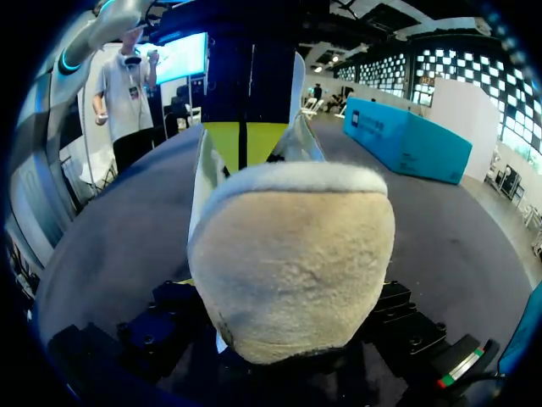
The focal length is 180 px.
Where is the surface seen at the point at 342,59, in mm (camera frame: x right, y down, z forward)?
(2296, -5719, 4805)

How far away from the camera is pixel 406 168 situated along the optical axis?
0.319m

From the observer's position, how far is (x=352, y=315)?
0.052m

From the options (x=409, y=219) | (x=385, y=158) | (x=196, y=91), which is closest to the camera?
(x=409, y=219)

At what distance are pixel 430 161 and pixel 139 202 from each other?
1.930ft

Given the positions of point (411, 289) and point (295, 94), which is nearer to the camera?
point (295, 94)

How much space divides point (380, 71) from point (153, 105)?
23.815 ft

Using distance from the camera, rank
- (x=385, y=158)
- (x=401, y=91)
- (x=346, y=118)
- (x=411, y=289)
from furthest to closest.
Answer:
(x=401, y=91) > (x=346, y=118) > (x=385, y=158) > (x=411, y=289)

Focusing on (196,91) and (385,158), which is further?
(196,91)

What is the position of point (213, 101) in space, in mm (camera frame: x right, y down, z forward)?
(-34, -52, 71)

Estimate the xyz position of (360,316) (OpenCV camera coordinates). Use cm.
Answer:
(2.9, 4.0, 5.3)

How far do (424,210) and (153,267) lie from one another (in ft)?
1.214

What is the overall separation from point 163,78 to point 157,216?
2143 mm

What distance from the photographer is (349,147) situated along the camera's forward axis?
0.437m

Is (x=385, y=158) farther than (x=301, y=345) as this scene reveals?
Yes

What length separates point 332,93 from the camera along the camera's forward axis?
16.940ft

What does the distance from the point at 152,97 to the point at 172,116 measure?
0.720 metres

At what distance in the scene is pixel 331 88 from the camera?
5057 millimetres

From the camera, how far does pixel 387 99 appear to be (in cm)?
483.9

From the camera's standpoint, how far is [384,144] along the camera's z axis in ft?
1.160

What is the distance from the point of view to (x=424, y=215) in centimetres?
21.3

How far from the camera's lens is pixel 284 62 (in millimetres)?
65
